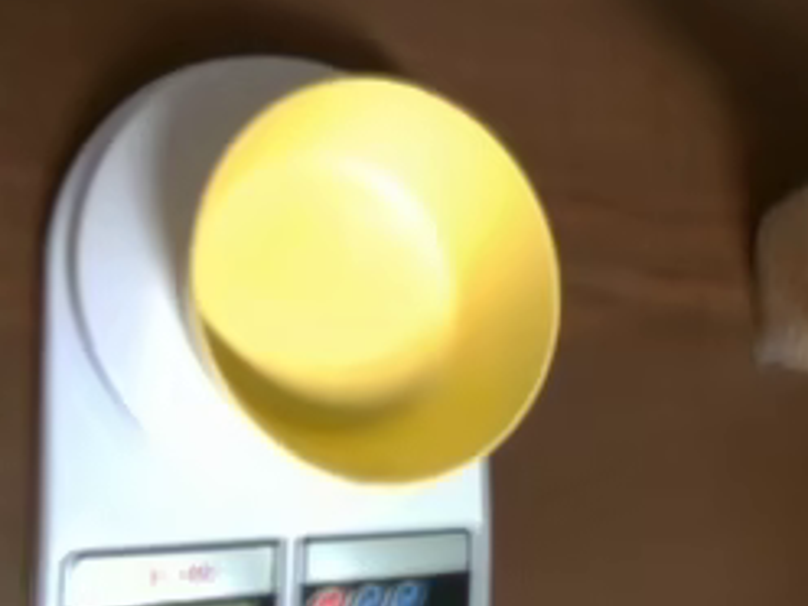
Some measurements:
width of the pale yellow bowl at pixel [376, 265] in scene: 4.5 inches
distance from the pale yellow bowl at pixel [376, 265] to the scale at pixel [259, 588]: 4.4 inches
